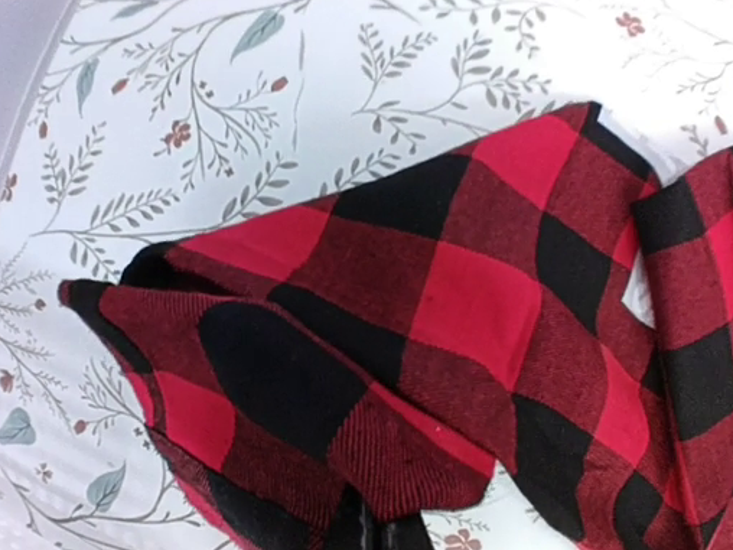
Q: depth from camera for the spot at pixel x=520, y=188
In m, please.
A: about 0.177 m
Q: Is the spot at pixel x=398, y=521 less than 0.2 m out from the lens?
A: yes
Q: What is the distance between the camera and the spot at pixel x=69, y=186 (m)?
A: about 0.208 m
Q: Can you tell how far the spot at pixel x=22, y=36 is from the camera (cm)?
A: about 23.3 cm
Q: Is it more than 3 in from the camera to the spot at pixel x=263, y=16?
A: yes
